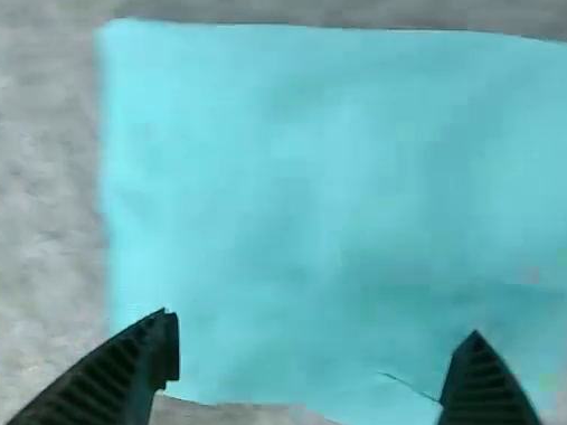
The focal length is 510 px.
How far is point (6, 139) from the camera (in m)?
0.195
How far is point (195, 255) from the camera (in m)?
0.212
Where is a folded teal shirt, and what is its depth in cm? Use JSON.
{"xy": [306, 164], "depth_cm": 19.3}
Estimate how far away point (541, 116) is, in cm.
17.9
